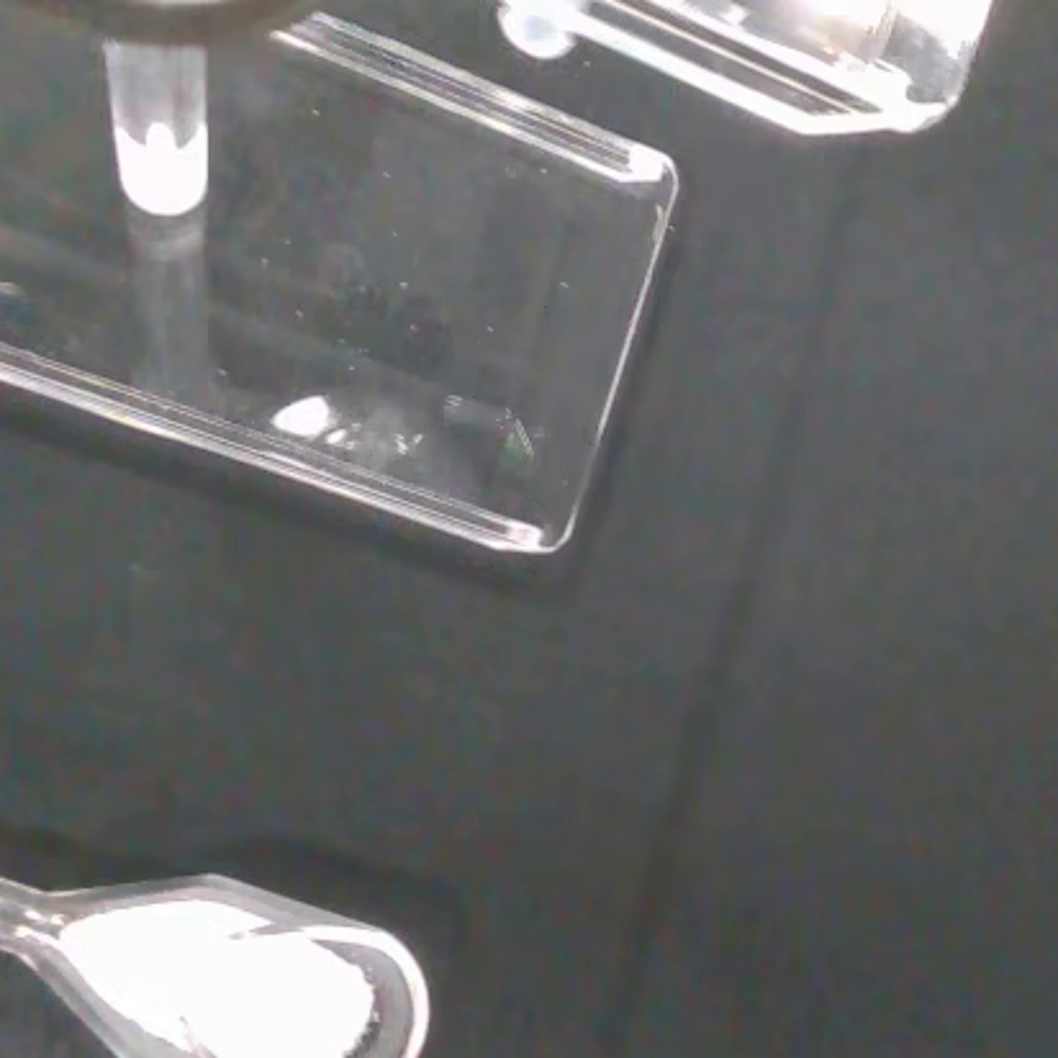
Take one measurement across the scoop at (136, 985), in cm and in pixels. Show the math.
Physical size ≈ 3.0 cm
Edge pixels: (115, 1051), (171, 883)
Size in the image = √((171 − 115)² + (1051 − 883)²) = 177 px
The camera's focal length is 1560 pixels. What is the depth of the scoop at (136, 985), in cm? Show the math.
Depth = focal length × physical size ÷ size in the image = 1560 × 3.0 ÷ 177 = 26.4 cm
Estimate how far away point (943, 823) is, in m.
0.344
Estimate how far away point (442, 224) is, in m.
0.337
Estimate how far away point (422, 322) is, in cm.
33.1
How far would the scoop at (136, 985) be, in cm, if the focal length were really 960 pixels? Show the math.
Depth = focal length × physical size ÷ size in the image = 960 × 3.0 ÷ 177 = 16.3 cm
